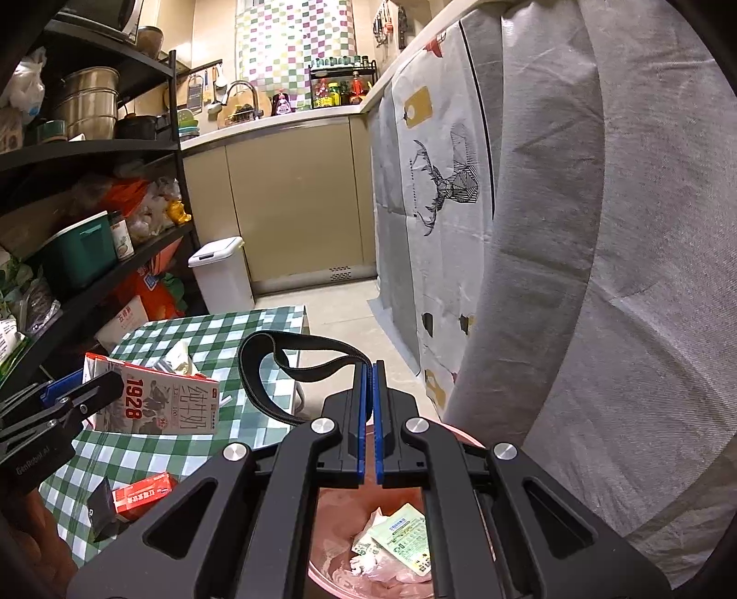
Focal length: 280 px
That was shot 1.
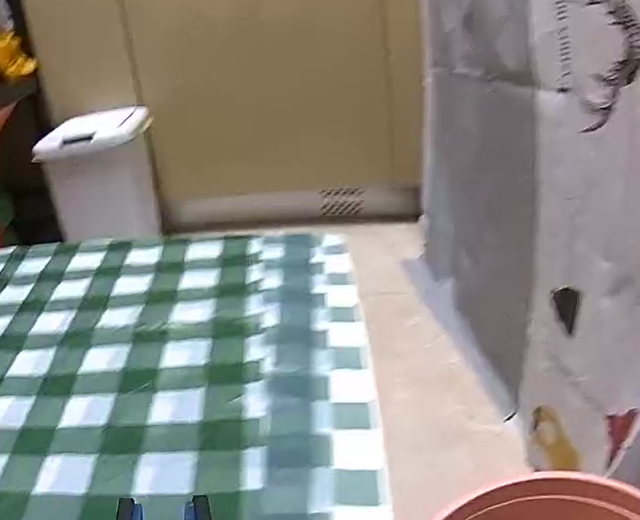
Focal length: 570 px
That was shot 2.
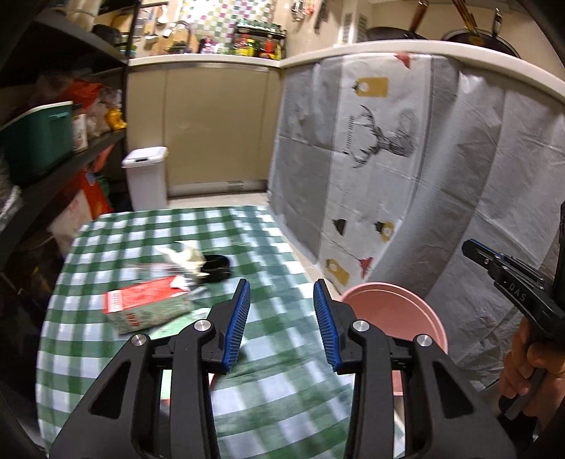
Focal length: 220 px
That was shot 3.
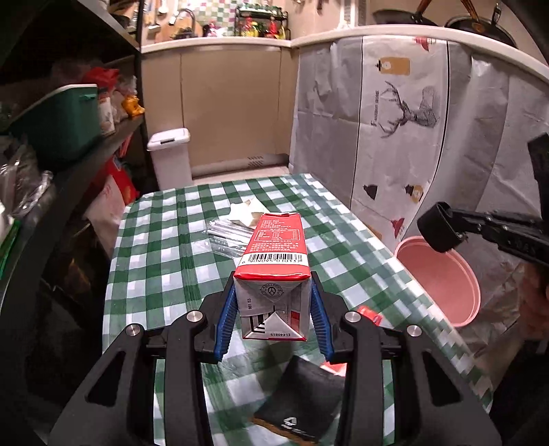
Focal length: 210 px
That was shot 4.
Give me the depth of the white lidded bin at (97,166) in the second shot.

968 millimeters from the camera.

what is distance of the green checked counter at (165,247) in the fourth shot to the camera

322 millimeters.

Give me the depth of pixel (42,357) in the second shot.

Maybe 383 millimeters.

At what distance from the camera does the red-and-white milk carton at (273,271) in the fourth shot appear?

Maybe 100 millimeters.

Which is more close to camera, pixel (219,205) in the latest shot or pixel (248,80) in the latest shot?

Pixel (219,205) in the latest shot is in front.

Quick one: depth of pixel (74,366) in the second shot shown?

It's roughly 373 millimeters from the lens.

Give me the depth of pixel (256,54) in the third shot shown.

Approximately 1190 millimeters.

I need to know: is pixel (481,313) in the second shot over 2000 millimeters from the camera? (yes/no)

no

